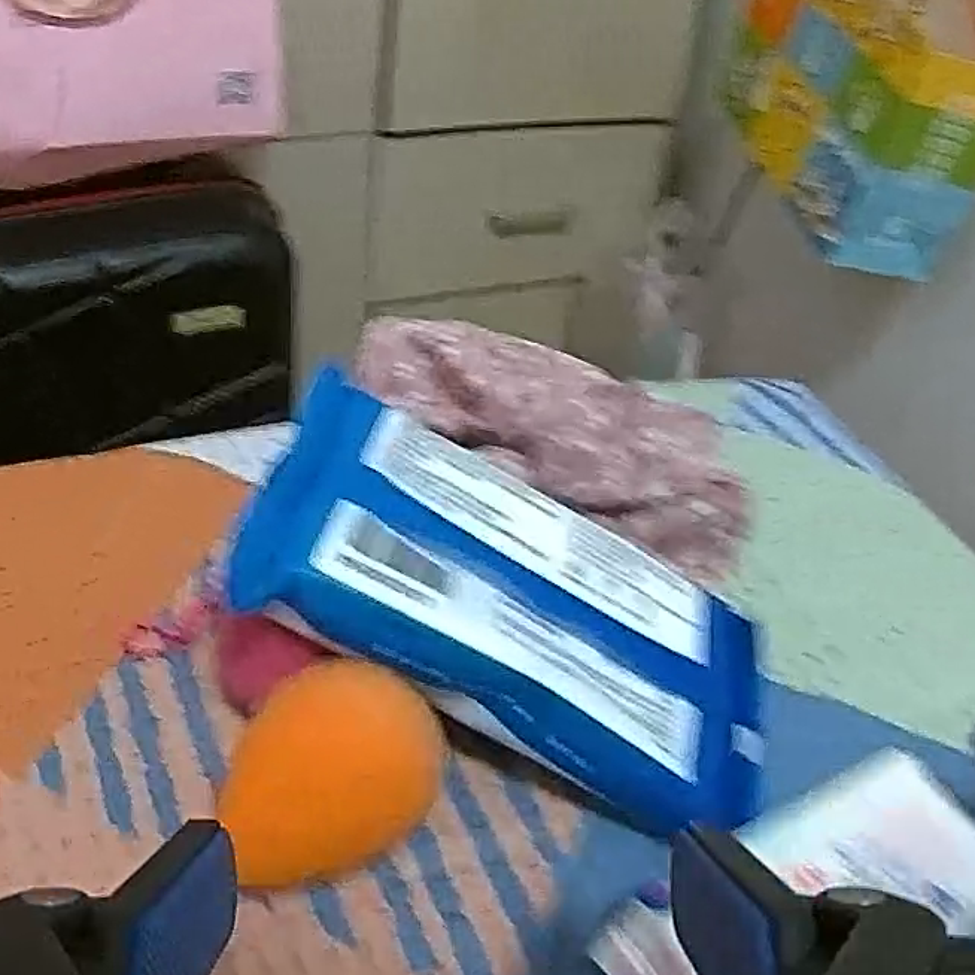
Please say whether the orange soft toy appears left or right of the pink bag seen at [60, 2] in the photo.
right
Seen from the camera, does the pink bag seen at [60, 2] have to move closer or farther to get over to the orange soft toy?
closer
Which horizontal direction does the orange soft toy take toward the black suitcase seen at [111, 312] in this image, right or left?
left
which way does the black suitcase seen at [111, 312] move in the image to get to the pink bag seen at [60, 2], up or down?
up
Is the orange soft toy too wide for a parallel gripper with a 3 in stroke? Return a boolean.
false
To end up at the black suitcase seen at [111, 312], does the orange soft toy have to move farther from the camera or closer to it?
farther
